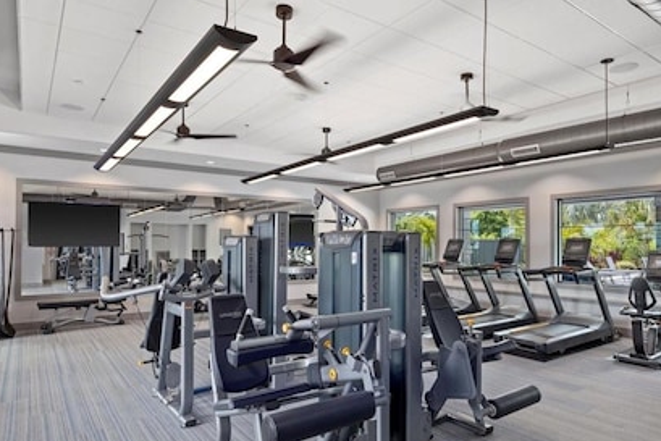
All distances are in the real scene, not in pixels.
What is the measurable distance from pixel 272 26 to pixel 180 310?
257 centimetres

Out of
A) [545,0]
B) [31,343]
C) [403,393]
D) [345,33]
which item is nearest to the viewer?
[403,393]

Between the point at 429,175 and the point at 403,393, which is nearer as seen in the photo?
the point at 403,393

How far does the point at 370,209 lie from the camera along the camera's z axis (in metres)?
11.5

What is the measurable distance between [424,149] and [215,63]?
657 centimetres

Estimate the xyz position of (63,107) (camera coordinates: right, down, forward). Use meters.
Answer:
(-3.62, -1.53, 6.61)

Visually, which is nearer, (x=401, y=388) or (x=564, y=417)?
(x=401, y=388)

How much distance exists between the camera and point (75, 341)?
6.72m

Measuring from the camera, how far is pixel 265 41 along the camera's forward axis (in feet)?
14.5

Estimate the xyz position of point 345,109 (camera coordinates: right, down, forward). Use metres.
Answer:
(0.21, -1.52, 6.45)

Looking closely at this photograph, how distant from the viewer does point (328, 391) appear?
9.34 ft

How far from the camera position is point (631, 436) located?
3.19m

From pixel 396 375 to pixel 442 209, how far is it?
289 inches

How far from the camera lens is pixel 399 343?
3.01 metres

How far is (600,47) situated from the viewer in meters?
4.35

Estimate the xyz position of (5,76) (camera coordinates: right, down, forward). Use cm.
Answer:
(-379, -167, 573)

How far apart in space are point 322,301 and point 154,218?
1479 cm

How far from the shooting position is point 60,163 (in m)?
8.09

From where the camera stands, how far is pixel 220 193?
9680mm

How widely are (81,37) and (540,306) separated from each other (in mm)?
7637

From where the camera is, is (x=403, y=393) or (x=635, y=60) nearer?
(x=403, y=393)

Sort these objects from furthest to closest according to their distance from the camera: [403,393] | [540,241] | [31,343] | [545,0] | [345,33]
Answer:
[540,241] > [31,343] > [345,33] > [545,0] > [403,393]

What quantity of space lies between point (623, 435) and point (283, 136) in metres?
6.38
